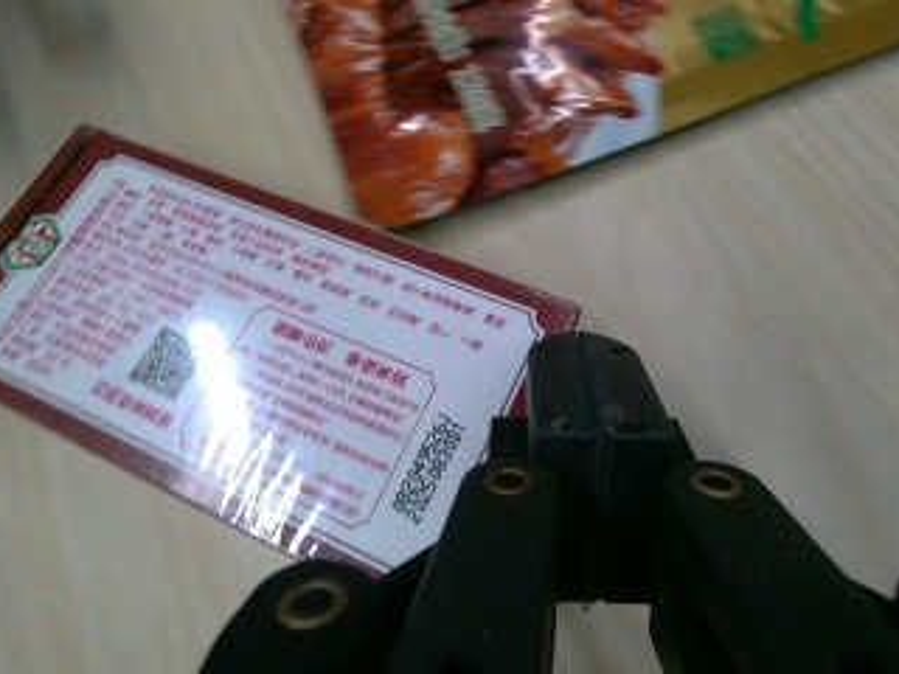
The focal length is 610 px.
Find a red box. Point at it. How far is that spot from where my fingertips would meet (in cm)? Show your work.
Where the fingertips would meet: at (564, 372), depth ≈ 11.2 cm
Red box: at (243, 380), depth ≈ 12.8 cm
Ahead = object depth - fingertip depth = 12.8 - 11.2 = 1.6 cm
Right of the fingertips ≈ -6.6 cm
Down from the fingertips ≈ 0.3 cm
Distance = √(ahead² + right² + down²) = √(1.6² + (-6.6)² + 0.3²) = 6.8 cm
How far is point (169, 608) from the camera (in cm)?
11.8
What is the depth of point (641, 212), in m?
0.143
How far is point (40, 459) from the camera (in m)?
0.132
